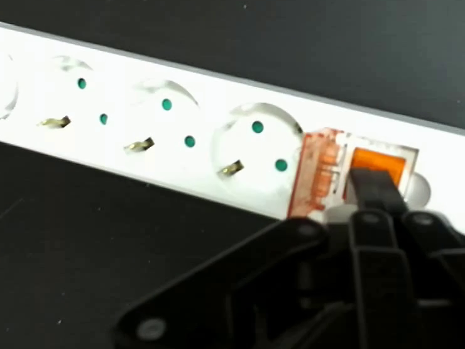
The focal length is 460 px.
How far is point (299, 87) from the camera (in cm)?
21.4
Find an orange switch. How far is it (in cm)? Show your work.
Pixel: (388, 161)
Edge pixels: (351, 157), (402, 173)
Size in pixels = √((402 - 351)² + (173 - 157)²) = 53 px
Real size ≈ 2.0 cm
Depth = focal length × real size / size in pixels = 460 × 2.0 / 53 = 17.4 cm
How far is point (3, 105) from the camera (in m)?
0.204
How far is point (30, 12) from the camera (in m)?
0.236
